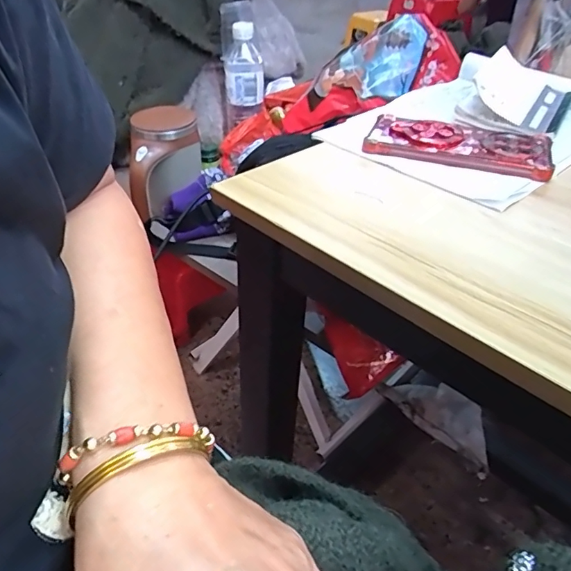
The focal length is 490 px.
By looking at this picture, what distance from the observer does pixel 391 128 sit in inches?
19.52

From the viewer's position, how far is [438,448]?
1.010 m

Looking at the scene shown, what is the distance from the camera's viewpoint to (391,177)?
0.448m

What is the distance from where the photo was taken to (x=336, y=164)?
47.0 cm

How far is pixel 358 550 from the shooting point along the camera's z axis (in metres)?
0.244

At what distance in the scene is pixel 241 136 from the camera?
2.657 feet

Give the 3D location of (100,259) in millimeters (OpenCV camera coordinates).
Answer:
(-99, -14, 258)

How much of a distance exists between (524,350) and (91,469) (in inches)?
9.14

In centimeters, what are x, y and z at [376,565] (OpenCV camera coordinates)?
(4.7, 14.6, 25.0)

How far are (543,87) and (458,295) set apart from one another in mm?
410

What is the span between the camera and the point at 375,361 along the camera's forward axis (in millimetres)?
463

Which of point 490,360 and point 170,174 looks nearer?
point 490,360

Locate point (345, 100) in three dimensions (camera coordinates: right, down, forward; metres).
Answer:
(0.089, -0.273, 0.745)

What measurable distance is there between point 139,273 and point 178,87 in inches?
23.78

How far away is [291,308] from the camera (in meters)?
0.462

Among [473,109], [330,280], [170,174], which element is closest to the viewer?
[330,280]

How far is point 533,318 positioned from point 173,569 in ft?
0.811

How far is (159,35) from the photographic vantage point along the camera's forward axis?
767 mm

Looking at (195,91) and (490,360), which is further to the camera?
(195,91)

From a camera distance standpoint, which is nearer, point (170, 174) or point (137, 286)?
point (137, 286)

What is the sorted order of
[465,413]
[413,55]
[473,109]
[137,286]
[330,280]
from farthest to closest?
[465,413], [413,55], [473,109], [330,280], [137,286]

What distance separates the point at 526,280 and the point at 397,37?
559 millimetres

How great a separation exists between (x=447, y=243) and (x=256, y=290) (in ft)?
0.572
